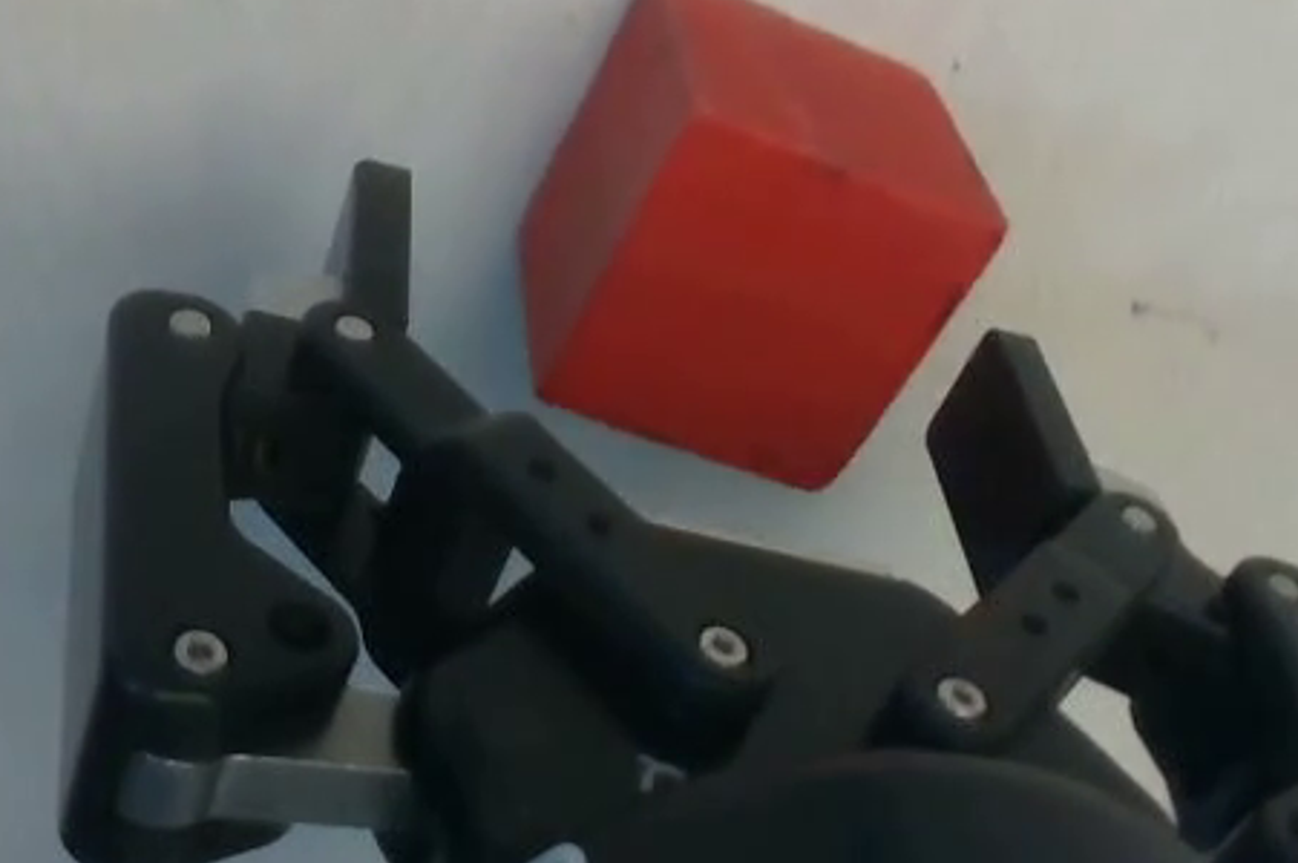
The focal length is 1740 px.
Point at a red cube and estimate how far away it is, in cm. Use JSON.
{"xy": [761, 231], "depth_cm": 23.0}
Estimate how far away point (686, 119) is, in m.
0.221
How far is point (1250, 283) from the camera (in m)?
0.297
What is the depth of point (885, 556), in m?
0.331
